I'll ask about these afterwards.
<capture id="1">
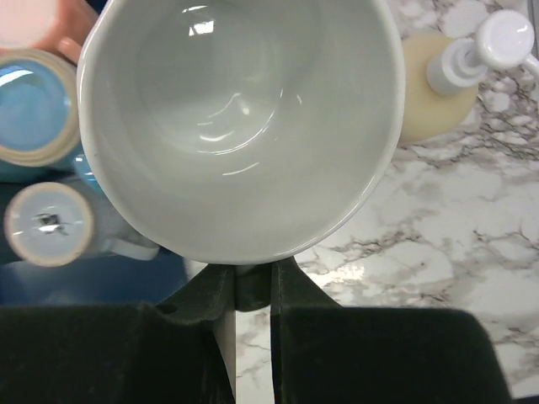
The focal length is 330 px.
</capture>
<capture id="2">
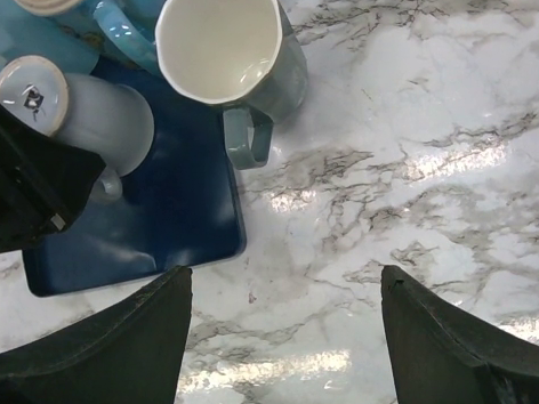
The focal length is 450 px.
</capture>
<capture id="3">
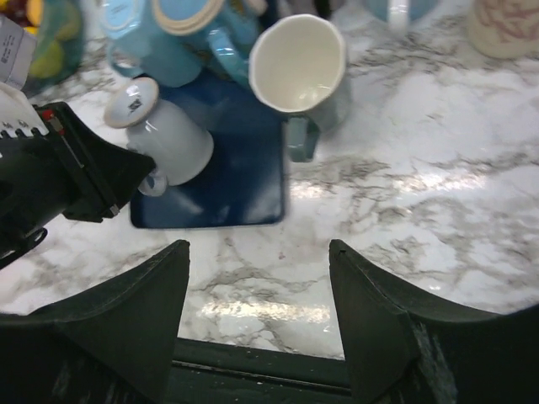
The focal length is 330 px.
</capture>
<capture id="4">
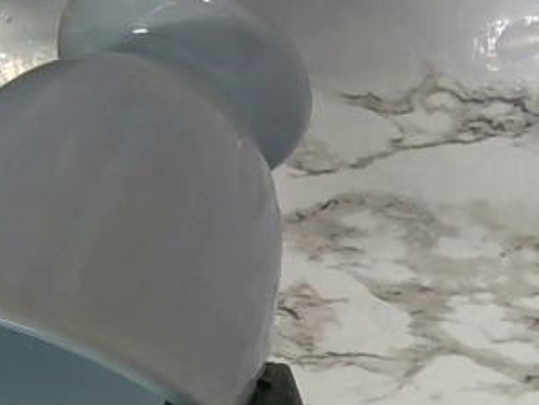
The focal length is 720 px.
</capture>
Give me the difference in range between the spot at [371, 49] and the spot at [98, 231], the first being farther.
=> 11.2 centimetres
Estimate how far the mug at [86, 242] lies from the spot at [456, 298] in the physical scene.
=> 18.3 centimetres
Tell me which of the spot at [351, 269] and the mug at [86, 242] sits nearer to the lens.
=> the mug at [86, 242]
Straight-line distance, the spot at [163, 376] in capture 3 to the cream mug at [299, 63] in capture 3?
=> 27.2 centimetres
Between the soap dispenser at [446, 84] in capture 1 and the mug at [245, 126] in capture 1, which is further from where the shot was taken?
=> the soap dispenser
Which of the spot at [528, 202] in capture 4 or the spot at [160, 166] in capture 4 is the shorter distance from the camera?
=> the spot at [160, 166] in capture 4
